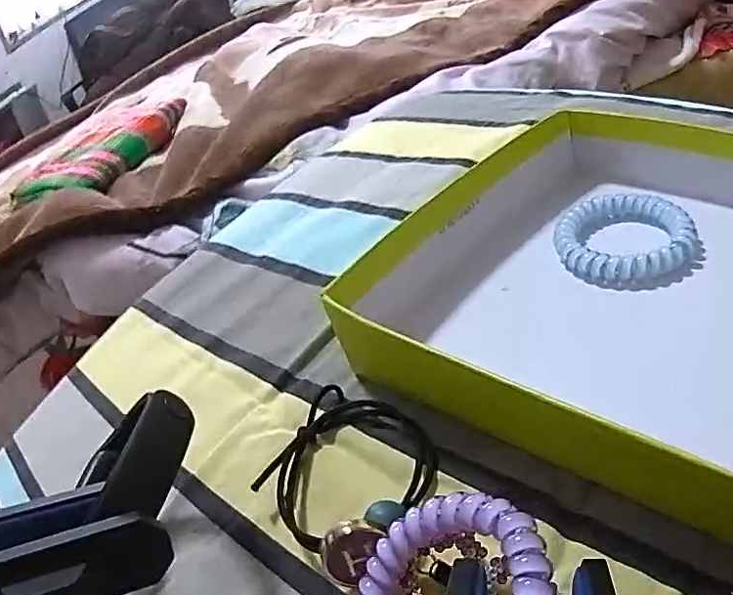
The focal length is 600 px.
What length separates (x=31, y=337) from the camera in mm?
603

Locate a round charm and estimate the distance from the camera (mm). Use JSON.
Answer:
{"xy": [343, 553], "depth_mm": 137}

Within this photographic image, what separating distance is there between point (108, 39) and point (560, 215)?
7.981 ft

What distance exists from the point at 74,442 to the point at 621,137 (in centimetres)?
27.5

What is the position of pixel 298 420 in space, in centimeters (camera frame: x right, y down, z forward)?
(-2.4, 4.1, 20.1)

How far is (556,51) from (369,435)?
1.852 feet

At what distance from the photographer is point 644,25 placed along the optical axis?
2.206 ft

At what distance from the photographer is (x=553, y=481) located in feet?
0.482

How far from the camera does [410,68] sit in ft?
2.247

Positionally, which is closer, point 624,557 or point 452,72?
point 624,557

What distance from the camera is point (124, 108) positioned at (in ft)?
4.820

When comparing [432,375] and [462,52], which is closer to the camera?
[432,375]

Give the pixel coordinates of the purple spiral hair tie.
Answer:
[533, 590]

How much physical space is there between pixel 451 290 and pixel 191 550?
0.421ft

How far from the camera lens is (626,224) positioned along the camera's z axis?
0.725 ft

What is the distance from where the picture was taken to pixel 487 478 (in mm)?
156

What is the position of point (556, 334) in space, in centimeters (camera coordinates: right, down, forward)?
(6.1, 1.1, 18.6)

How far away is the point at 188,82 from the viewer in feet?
3.775

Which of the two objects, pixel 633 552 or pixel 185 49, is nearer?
pixel 633 552
